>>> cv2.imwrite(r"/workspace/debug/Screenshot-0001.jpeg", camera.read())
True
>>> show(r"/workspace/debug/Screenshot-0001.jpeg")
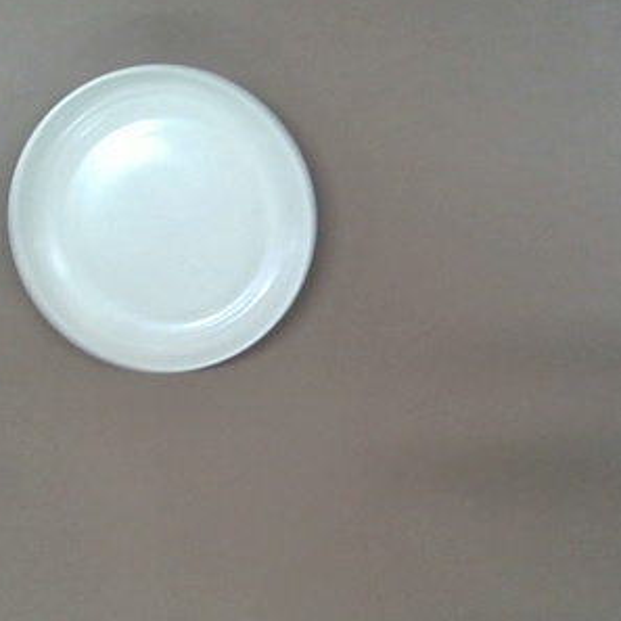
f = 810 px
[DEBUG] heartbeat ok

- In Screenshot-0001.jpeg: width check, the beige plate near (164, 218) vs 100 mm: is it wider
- Yep
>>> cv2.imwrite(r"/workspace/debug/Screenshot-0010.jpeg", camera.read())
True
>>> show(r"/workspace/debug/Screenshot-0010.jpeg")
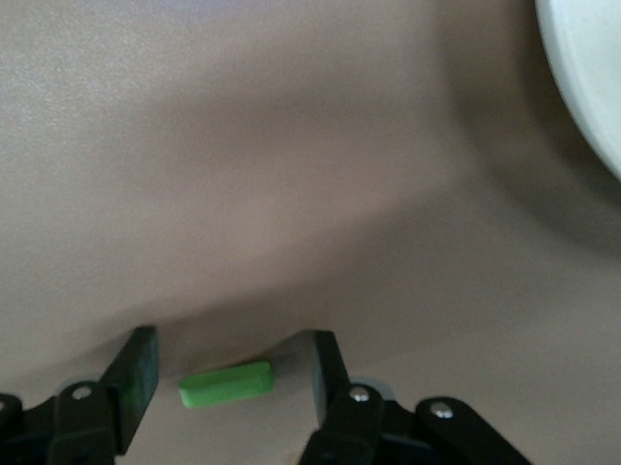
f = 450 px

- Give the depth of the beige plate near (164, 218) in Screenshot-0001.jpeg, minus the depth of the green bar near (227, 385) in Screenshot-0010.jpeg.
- 398 mm
